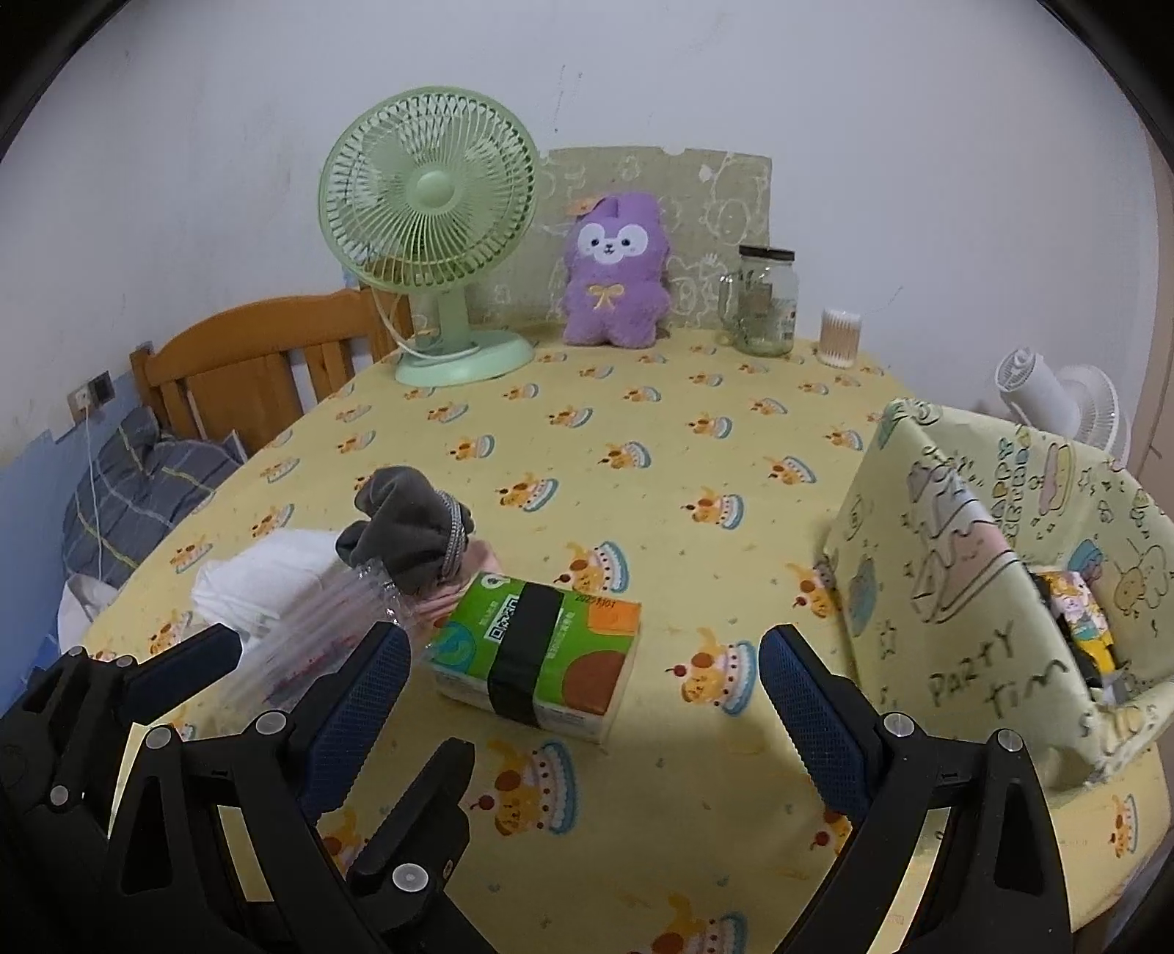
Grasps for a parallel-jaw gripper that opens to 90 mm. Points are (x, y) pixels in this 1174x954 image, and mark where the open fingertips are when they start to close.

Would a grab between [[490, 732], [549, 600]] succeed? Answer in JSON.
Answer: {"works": true}

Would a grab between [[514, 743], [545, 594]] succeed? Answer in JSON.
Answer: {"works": true}

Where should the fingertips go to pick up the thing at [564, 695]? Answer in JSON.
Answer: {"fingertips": [[437, 737], [550, 582]]}

